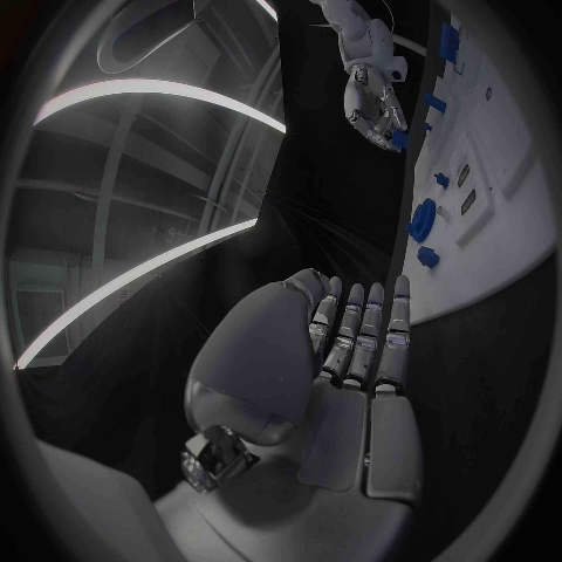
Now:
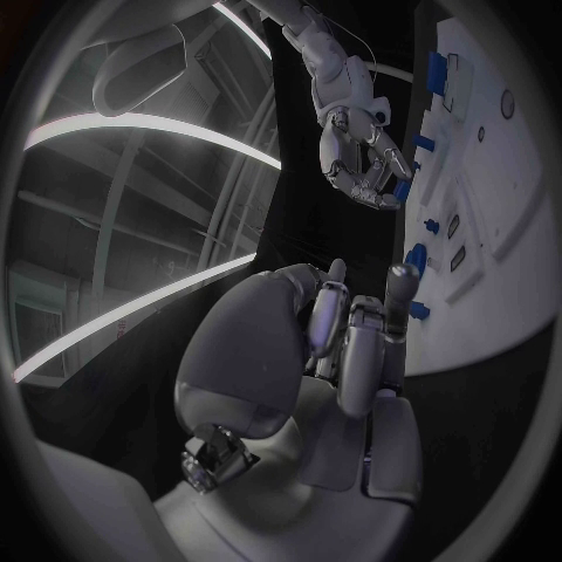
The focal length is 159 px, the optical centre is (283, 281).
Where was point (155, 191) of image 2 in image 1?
[153, 157]
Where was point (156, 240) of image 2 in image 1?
[155, 207]
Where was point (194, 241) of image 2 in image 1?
[195, 207]
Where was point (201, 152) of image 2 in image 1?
[201, 115]
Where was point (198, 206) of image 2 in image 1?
[198, 171]
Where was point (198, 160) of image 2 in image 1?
[198, 124]
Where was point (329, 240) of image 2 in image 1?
[333, 205]
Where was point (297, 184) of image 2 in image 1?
[302, 147]
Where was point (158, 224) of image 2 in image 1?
[158, 190]
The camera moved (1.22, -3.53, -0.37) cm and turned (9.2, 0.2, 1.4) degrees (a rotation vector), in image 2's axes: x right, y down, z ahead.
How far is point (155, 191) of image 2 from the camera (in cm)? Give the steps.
In image 1: (153, 157)
Lens distortion: too large to triangulate
Depth by eye ≈ 159.3 cm
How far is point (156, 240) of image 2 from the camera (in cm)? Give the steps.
In image 1: (155, 207)
Lens distortion: too large to triangulate
Depth by eye ≈ 184.8 cm
